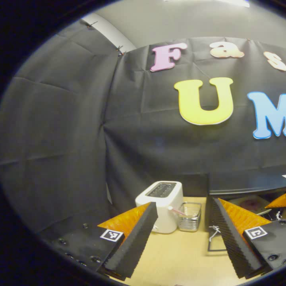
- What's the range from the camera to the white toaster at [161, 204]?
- 338 millimetres
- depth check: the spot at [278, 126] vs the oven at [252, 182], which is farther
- the spot at [278, 126]
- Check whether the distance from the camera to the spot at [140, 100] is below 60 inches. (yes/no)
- yes
